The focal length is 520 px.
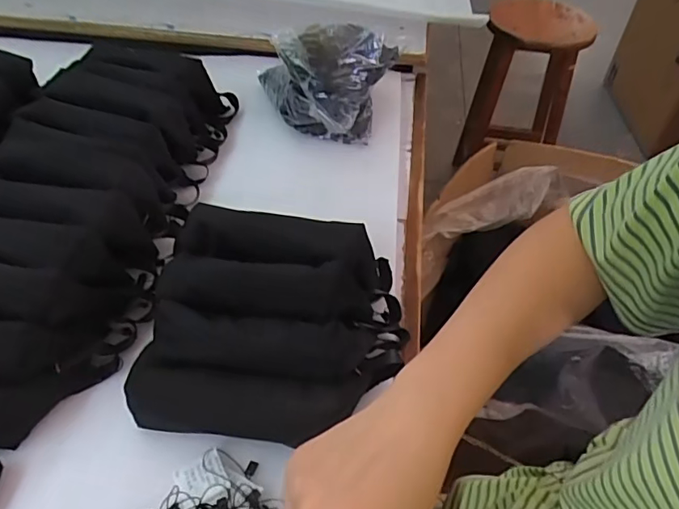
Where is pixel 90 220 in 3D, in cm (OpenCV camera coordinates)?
(-22.5, -3.1, 48.2)

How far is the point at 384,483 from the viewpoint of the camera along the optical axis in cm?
26.1

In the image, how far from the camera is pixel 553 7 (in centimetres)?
141.4

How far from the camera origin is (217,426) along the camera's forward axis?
39.3 centimetres

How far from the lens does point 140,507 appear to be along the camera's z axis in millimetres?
387

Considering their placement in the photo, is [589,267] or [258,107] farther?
[258,107]

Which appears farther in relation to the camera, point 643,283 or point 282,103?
point 282,103

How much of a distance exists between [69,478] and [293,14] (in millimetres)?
706

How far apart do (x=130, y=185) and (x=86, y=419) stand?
219 millimetres

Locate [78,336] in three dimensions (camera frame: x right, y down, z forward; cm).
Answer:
(-21.4, 6.7, 43.8)

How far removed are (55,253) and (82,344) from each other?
79 millimetres

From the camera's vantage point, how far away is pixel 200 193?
619 millimetres

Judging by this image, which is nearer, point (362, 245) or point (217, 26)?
point (362, 245)

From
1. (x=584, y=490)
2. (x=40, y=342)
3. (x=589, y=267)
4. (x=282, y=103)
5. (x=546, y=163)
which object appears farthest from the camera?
(x=546, y=163)

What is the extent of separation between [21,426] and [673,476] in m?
0.441

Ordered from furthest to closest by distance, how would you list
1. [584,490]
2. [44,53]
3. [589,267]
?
[44,53] → [589,267] → [584,490]

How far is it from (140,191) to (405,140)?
34.7 centimetres

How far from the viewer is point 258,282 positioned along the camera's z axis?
43.2cm

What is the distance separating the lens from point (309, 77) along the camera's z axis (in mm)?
628

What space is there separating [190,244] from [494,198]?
0.593 m

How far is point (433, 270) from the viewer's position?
0.839 meters

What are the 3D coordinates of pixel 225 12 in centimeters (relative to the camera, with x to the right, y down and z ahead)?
(-18.0, -38.3, 83.1)

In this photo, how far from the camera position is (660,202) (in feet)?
0.954
